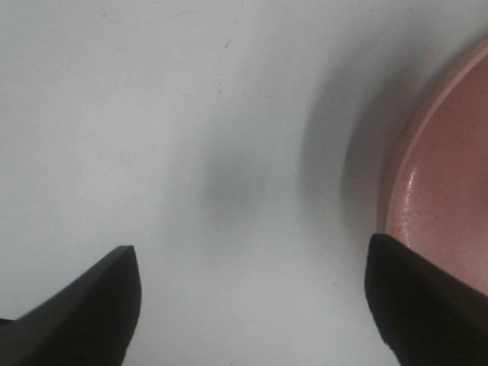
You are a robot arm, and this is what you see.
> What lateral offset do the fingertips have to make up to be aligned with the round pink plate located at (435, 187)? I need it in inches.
4.0 to the right
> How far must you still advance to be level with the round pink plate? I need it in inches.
3.2
